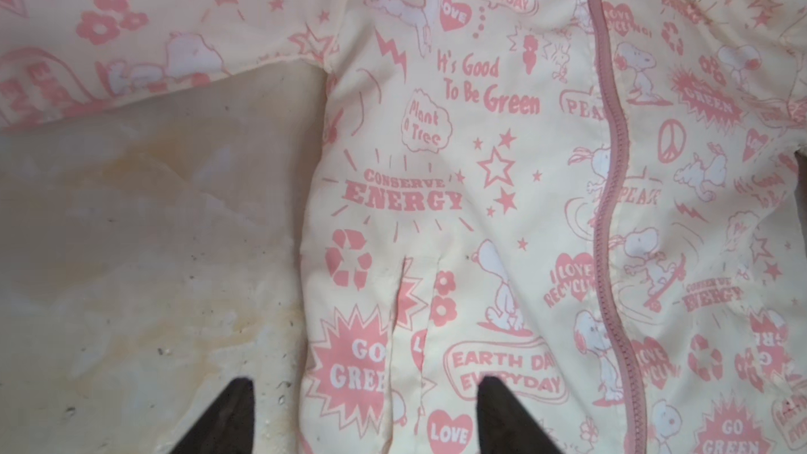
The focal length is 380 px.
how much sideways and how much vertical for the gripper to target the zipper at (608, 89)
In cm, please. 18.3 cm right and 1.7 cm up.
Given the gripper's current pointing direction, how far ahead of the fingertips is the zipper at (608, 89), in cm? 22.0 cm.
